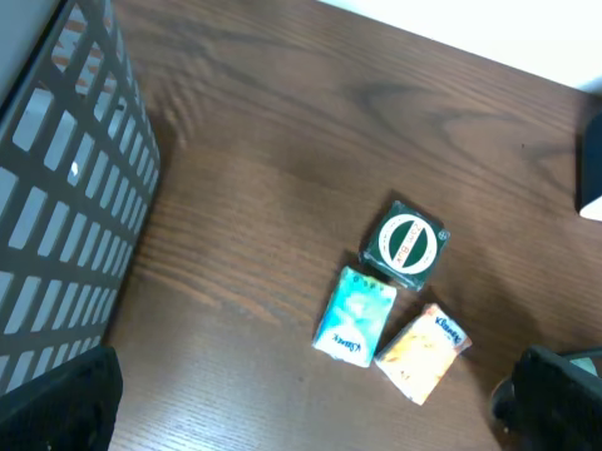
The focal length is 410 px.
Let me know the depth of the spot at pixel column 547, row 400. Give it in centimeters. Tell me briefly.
8 centimeters or so.
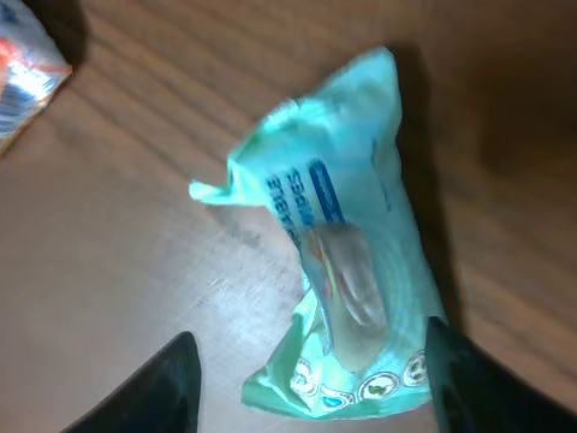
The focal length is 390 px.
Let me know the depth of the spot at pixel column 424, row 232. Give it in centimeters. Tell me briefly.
14 centimeters or so.
